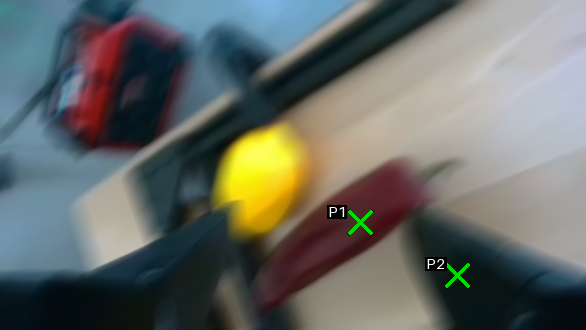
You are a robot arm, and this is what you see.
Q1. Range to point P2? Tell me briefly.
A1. I'd estimate 7.9 centimetres.

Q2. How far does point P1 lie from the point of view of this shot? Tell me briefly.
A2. Point P1 sits about 15.4 centimetres away.

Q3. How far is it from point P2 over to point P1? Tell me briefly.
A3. Approximately 7.6 centimetres.

